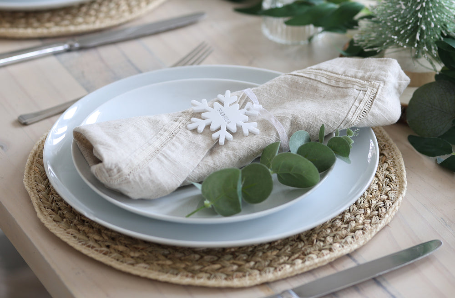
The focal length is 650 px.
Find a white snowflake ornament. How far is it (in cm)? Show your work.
Location: (224, 117)
Opposite edges: (191, 118), (256, 115)
Apparent span = √((256 − 191)² + (118 − 115)²) = 65 px
Real span ≈ 5.2 cm
Depth = focal length × real span / apparent span = 650 × 5.2 / 65 = 52.0 cm
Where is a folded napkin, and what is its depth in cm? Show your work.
Location: (282, 101)
Opposite edges: (91, 169), (407, 78)
Apparent span = √((407 − 91)² + (169 − 78)²) = 329 px
Real span ≈ 25.7 cm
Depth = focal length × real span / apparent span = 650 × 25.7 / 329 = 50.8 cm
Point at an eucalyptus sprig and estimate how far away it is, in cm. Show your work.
Location: (272, 164)
Opposite edges: (186, 216), (356, 134)
Apparent span = √((356 − 186)² + (216 − 134)²) = 189 px
Real span ≈ 13.6 cm
Depth = focal length × real span / apparent span = 650 × 13.6 / 189 = 46.8 cm
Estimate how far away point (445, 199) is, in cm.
53.7
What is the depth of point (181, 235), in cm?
46.3
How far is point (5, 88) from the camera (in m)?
0.645
